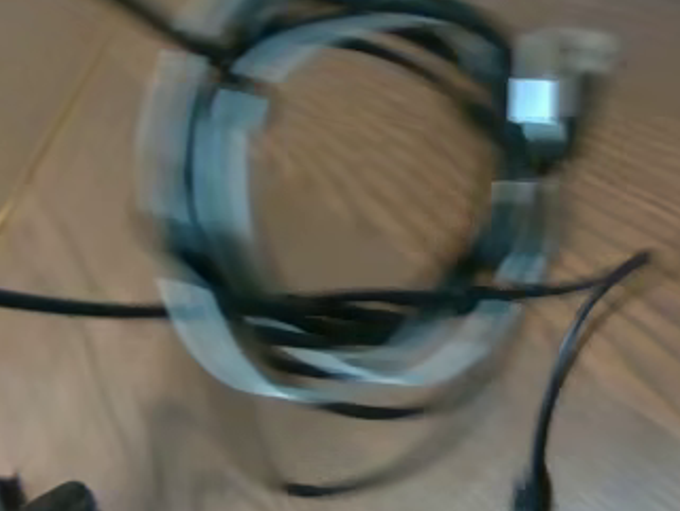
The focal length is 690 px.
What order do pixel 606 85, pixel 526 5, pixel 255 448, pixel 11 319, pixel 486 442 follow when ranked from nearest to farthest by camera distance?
pixel 486 442 < pixel 606 85 < pixel 526 5 < pixel 255 448 < pixel 11 319

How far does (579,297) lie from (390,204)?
0.15m

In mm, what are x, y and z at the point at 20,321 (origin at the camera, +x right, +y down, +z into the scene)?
(-349, 74, 796)

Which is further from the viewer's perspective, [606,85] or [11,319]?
[11,319]

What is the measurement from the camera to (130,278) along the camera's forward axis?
655mm

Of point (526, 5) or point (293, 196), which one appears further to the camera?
point (293, 196)

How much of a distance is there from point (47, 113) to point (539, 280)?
2.454 feet

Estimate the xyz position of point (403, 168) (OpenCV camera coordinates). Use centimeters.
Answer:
(4.3, -5.7, 45.4)

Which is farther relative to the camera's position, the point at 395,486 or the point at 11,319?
the point at 11,319

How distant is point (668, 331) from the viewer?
0.971 ft

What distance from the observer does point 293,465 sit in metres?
0.43

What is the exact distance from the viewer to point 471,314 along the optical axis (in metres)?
0.38

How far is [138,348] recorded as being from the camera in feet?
1.98

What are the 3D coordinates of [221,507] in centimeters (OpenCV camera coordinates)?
(-7.8, 16.9, 46.2)

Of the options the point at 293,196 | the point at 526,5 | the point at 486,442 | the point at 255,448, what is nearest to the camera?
the point at 486,442

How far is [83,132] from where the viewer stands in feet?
2.79

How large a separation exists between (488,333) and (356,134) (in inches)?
7.84

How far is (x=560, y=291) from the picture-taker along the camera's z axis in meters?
0.34

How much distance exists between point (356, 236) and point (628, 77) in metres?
0.20

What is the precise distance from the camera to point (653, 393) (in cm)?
29.1

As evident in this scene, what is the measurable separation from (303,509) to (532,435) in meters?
0.16

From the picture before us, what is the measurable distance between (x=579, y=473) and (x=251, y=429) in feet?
0.78

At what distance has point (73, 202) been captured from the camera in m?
0.80
